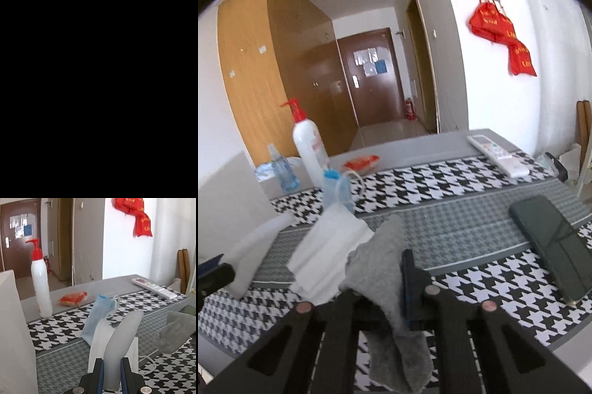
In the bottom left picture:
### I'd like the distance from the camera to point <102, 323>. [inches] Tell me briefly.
Point <102, 323> sits about 10.5 inches away.

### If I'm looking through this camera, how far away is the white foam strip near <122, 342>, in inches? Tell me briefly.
The camera is 4.8 inches from the white foam strip near <122, 342>.

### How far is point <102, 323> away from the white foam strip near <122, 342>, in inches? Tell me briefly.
About 5.7 inches, straight-line.

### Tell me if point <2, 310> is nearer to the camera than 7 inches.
Yep

